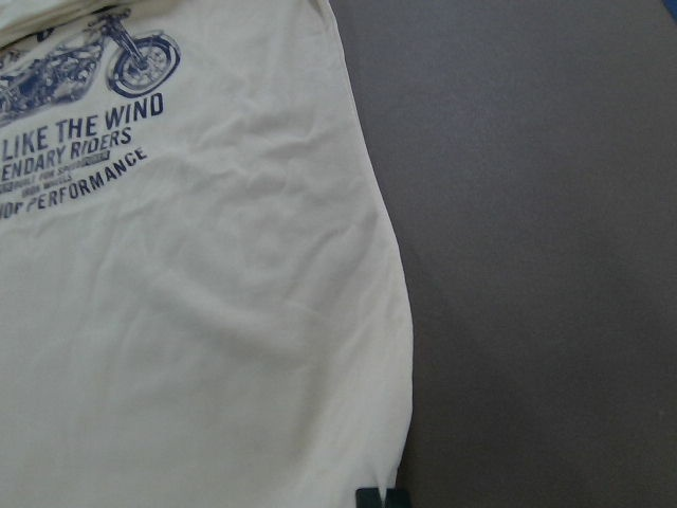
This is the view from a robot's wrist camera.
**Question:** depth from camera for pixel 536,374
**Answer:** 22.5 centimeters

**Question:** Could you tell me how far apart pixel 536,374 and pixel 277,431 really are?
**Answer:** 12.7 centimeters

**Question:** In terms of distance to the camera, which is greater: pixel 476,394 or pixel 177,35?
**Answer:** Pixel 177,35

**Question:** Tell me if pixel 617,384 is beyond 40 centimeters from the camera.
**Answer:** No

